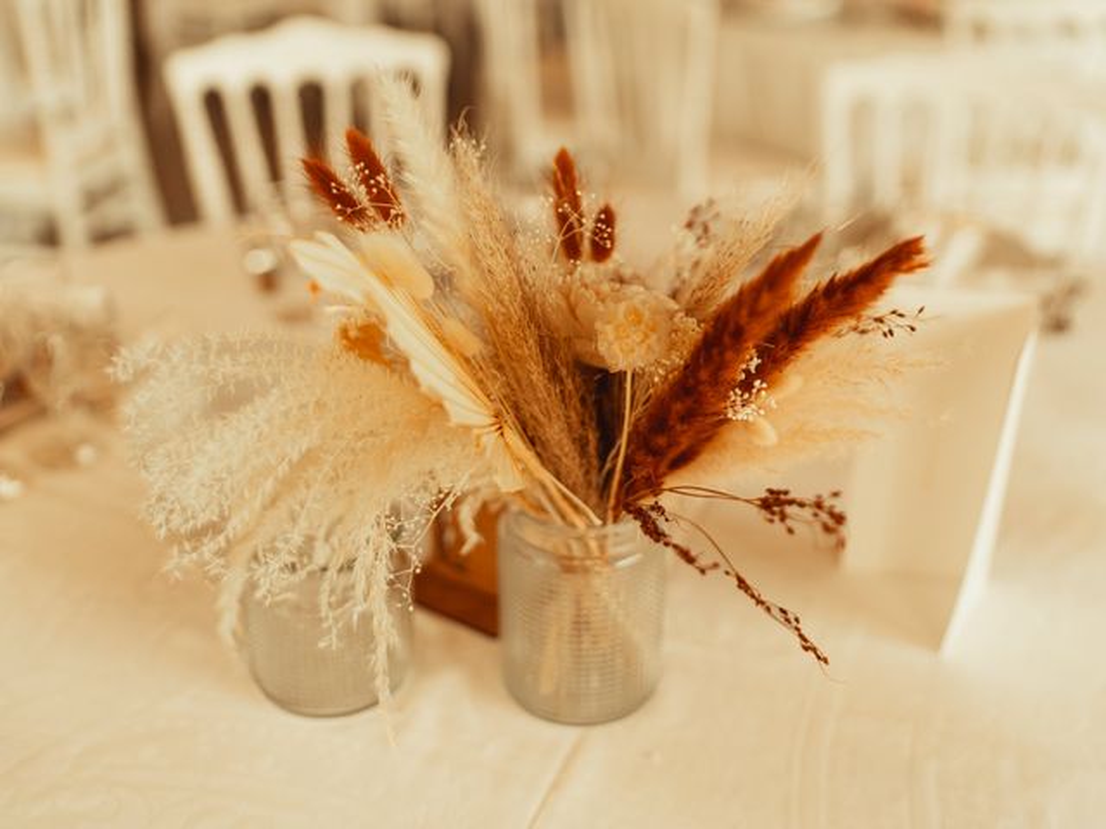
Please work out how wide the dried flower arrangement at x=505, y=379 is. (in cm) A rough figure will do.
Approximately 37 centimeters.
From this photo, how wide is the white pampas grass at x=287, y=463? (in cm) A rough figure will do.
Approximately 15 centimeters.
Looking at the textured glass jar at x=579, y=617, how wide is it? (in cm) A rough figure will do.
Approximately 9 centimeters.
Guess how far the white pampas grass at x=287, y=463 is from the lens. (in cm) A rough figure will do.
Approximately 81 centimeters.
